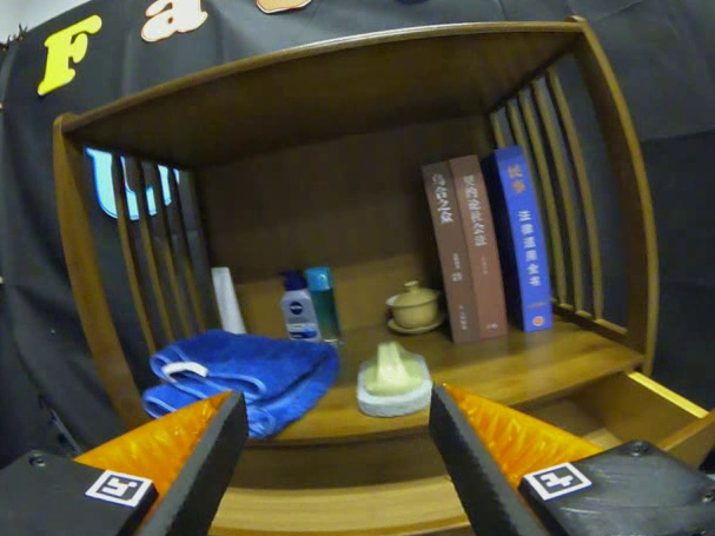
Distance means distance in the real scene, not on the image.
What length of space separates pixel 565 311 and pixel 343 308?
35.6 cm

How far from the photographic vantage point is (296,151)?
620mm

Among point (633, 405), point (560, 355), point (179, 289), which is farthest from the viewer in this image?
point (179, 289)

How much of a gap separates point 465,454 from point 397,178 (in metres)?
0.575

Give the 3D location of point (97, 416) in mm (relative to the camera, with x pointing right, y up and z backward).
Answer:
(-844, -594, -977)

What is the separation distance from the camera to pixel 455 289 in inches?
18.79

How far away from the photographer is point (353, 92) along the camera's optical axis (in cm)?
39.3

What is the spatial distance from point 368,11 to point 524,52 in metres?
0.877

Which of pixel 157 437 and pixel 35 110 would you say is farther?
pixel 35 110

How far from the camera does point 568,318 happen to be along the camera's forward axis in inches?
18.29

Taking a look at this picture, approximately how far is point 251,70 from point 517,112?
1.356 ft

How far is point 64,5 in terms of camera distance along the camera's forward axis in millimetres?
856

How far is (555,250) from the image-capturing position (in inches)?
18.79

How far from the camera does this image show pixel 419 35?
26.5cm

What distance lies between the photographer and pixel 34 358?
921 millimetres

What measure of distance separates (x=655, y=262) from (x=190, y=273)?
58.8 centimetres

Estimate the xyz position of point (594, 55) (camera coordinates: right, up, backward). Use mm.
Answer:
(231, 221, -260)

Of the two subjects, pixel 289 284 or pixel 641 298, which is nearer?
pixel 641 298

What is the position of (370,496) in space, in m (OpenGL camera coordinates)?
(0.017, -0.266, -0.325)

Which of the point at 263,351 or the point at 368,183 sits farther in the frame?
the point at 368,183

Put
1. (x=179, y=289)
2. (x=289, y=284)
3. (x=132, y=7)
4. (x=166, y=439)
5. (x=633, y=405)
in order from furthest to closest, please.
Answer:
(x=132, y=7) → (x=289, y=284) → (x=179, y=289) → (x=633, y=405) → (x=166, y=439)

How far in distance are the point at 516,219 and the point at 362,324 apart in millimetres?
331

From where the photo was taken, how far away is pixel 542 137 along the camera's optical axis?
462 mm
